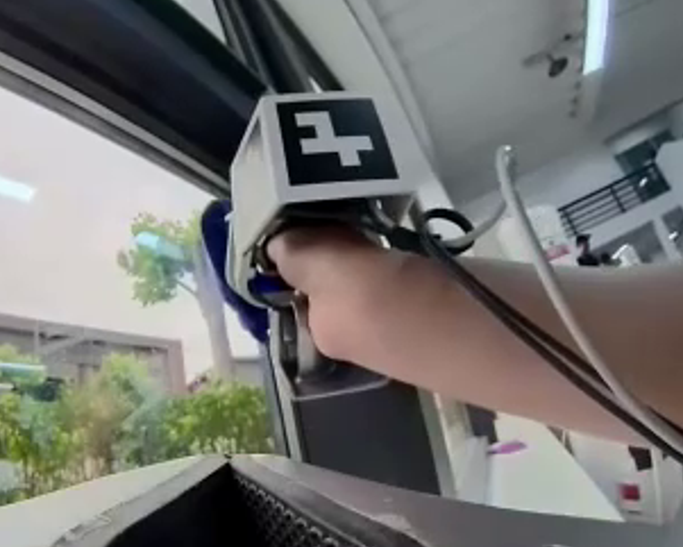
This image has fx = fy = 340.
How distant is pixel (135, 255) from pixel (498, 121) (cm)?
=> 398.6cm
How far off is pixel (434, 71) from whoever took this picture (cm)?
=> 269.7cm
Guess how far pixel (498, 121) is from the lens. Report lengths in cm.
=> 346.3cm
